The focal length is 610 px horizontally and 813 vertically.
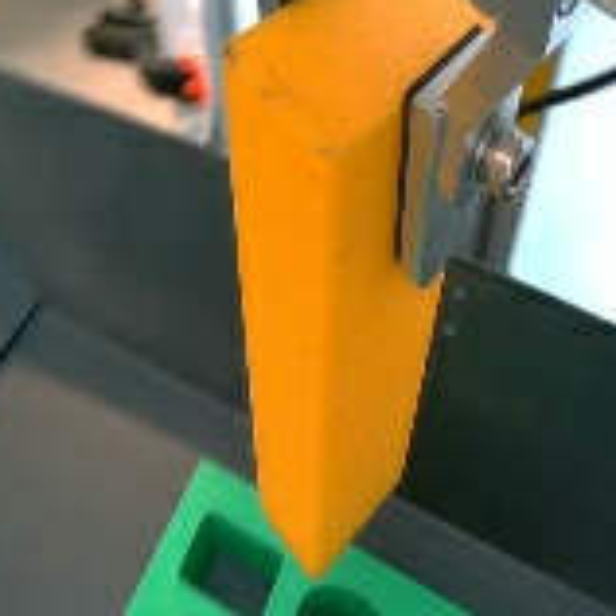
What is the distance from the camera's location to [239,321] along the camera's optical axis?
0.420 m

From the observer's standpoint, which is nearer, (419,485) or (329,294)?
(329,294)

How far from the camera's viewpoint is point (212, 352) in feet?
1.449

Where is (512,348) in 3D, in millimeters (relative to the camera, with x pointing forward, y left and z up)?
(339, -116, -17)

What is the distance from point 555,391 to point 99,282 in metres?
0.325

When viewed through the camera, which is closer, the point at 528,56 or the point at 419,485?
the point at 528,56

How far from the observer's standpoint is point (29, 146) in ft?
1.422

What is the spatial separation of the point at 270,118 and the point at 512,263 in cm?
31.0

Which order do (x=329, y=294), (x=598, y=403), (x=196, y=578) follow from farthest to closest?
1. (x=196, y=578)
2. (x=598, y=403)
3. (x=329, y=294)

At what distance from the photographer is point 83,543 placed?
41.2 cm

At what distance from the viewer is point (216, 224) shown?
1.292 ft

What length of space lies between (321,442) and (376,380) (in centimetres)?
2.0

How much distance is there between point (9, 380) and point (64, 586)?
137mm

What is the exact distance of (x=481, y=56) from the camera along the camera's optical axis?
10.9 cm

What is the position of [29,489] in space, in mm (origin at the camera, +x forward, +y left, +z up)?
(430, 192, -94)

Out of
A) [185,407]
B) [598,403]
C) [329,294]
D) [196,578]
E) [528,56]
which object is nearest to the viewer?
[528,56]

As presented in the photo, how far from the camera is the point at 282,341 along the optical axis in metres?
0.155

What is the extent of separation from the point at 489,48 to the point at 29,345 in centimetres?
45.7

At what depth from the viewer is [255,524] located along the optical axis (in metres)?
0.363

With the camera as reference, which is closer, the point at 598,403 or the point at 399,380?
the point at 399,380

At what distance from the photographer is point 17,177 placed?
0.451m

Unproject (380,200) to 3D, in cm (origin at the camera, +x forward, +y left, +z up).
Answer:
(12.7, -1.5, 1.7)

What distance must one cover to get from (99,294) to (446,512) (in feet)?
0.920
